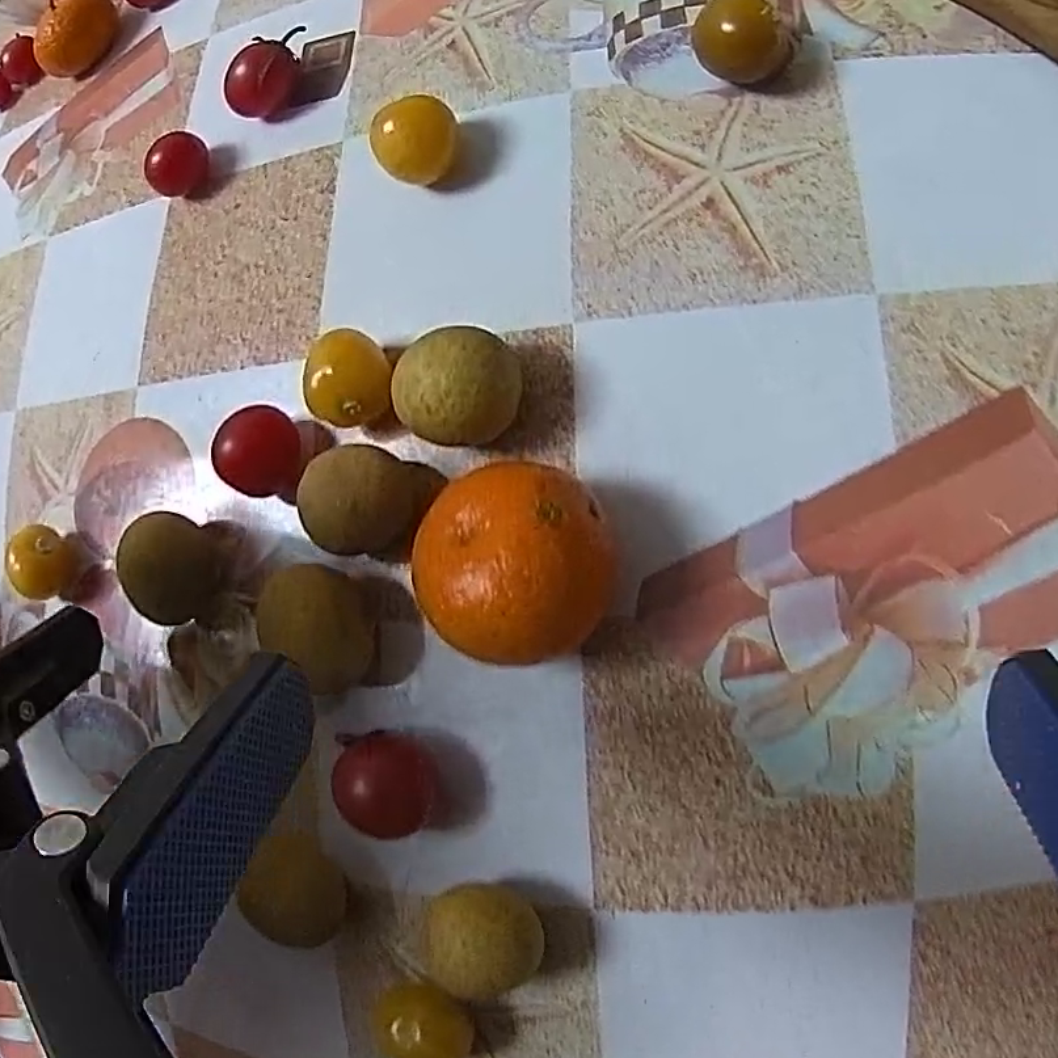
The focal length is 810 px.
A robot computes the horizontal offset from the red tomato at (256,450) to the tan fruit at (459,379) in image pixels, with x increasing rightward. Is that offset positive or negative?
A: negative
B: positive

B

Does the red tomato at (256,450) lie within pixel columns width / 2 to width?
A: yes
B: no

B

